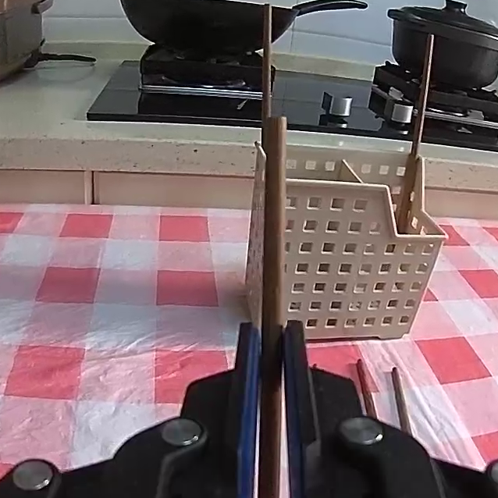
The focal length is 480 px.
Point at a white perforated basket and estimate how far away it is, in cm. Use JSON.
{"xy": [353, 275], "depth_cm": 36.7}
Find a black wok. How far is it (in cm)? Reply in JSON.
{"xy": [185, 22], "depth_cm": 67.1}
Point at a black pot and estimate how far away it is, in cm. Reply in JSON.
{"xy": [471, 47], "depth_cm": 75.6}
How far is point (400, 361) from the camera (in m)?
0.39
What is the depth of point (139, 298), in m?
0.42
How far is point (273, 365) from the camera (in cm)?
11.7
